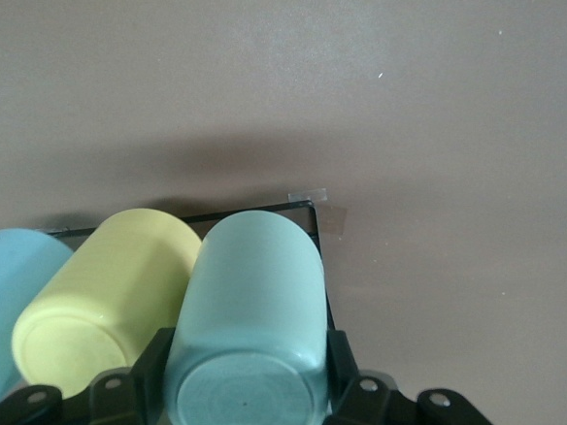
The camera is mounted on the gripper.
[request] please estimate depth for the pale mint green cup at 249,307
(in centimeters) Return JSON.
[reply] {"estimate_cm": 13.0}
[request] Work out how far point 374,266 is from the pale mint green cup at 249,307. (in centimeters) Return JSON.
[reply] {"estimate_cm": 20.9}
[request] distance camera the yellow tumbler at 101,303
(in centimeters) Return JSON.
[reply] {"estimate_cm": 15.8}
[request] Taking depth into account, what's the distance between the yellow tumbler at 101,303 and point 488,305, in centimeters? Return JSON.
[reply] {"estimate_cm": 31.7}
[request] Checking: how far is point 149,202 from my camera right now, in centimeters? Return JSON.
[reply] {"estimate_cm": 29.6}
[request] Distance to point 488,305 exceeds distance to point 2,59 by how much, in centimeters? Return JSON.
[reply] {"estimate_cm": 7.3}
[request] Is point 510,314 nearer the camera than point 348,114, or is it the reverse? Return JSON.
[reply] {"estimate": "point 348,114"}
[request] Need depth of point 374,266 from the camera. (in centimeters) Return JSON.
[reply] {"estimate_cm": 31.9}
